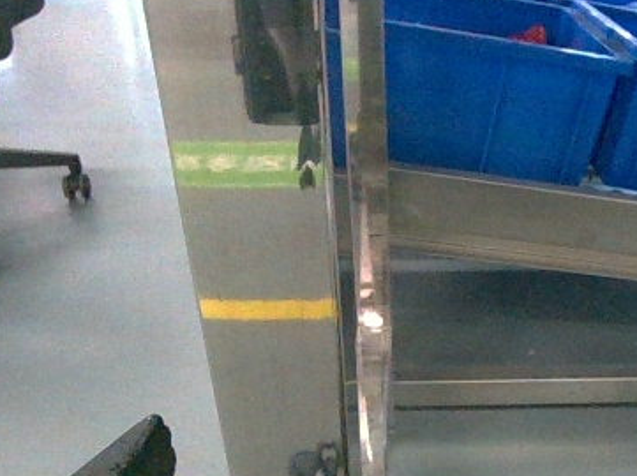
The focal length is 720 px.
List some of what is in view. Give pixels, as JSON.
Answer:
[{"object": "steel post", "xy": [272, 272]}]

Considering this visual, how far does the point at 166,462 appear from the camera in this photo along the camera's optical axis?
0.098 metres

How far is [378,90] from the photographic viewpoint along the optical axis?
65.8 cm

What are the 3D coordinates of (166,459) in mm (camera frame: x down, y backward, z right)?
(30, -98, -20)

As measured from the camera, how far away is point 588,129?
826 millimetres

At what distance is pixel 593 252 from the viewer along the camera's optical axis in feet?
2.802

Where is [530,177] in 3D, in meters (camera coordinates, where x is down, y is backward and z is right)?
(-0.076, -0.862, 0.262)

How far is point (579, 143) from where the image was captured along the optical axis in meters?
0.835

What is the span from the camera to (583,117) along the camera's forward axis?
0.818 meters

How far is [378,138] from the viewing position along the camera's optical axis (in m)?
0.672

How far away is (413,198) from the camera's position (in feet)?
2.771

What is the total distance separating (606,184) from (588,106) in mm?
114
